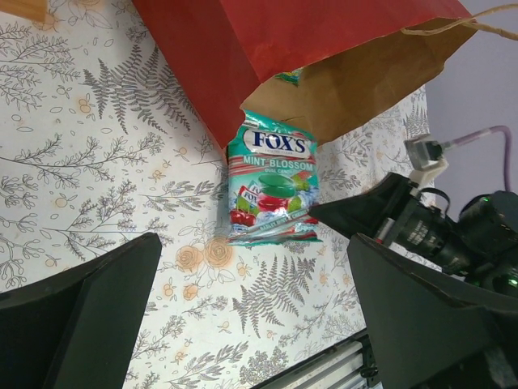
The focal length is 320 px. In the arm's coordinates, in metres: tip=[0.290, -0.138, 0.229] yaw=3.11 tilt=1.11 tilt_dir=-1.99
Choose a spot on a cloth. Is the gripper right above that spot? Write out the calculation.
Cloth: at (108, 158)
Where the gripper would land: (124, 234)
Offset right in the image ≈ -0.019 m
Offset up in the image ≈ 0.075 m
Image right, in the arm's axes = (cos(yaw), sin(yaw)) = (cos(3.11), sin(3.11)) = (-1.000, 0.032)
Image up, in the arm's axes = (-sin(yaw), cos(yaw)) = (-0.032, -1.000)
Move = offset right × image right + offset up × image up = -0.019 × (-1.000, 0.032) + 0.075 × (-0.032, -1.000) = (0.017, -0.076) m
Target = tip + move = (0.290, -0.138) + (0.017, -0.076) = (0.307, -0.214) m
Distance to move = √(0.017² + (-0.076)²) = 0.078 m
Lined up (within 0.02 m)? 0.078 ≥ 0.02, so no
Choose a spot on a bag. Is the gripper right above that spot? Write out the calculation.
Bag: at (225, 48)
Where the gripper would land: (124, 234)
Offset right in the image ≈ 0.022 m
Offset up in the image ≈ 0.135 m
Image right, in the arm's axes = (cos(yaw), sin(yaw)) = (cos(3.11), sin(3.11)) = (-1.000, 0.032)
Image up, in the arm's axes = (-sin(yaw), cos(yaw)) = (-0.032, -1.000)
Move = offset right × image right + offset up × image up = 0.022 × (-1.000, 0.032) + 0.135 × (-0.032, -1.000) = (-0.026, -0.134) m
Target = tip + move = (0.290, -0.138) + (-0.026, -0.134) = (0.264, -0.272) m
Distance to move = √((-0.026)² + (-0.134)²) = 0.136 m
Lined up (within 0.02 m)? 0.136 ≥ 0.02, so no
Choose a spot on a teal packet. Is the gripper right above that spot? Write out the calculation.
Teal packet: at (272, 164)
Where the gripper would land: (124, 234)
Offset right in the image ≈ 0.162 m
Offset up in the image ≈ 0.088 m
Image right, in the arm's axes = (cos(yaw), sin(yaw)) = (cos(3.11), sin(3.11)) = (-1.000, 0.032)
Image up, in the arm's axes = (-sin(yaw), cos(yaw)) = (-0.032, -1.000)
Move = offset right × image right + offset up × image up = 0.162 × (-1.000, 0.032) + 0.088 × (-0.032, -1.000) = (-0.165, -0.083) m
Target = tip + move = (0.290, -0.138) + (-0.165, -0.083) = (0.125, -0.221) m
Distance to move = √((-0.165)² + (-0.083)²) = 0.185 m
Lined up (within 0.02 m)? 0.185 ≥ 0.02, so no
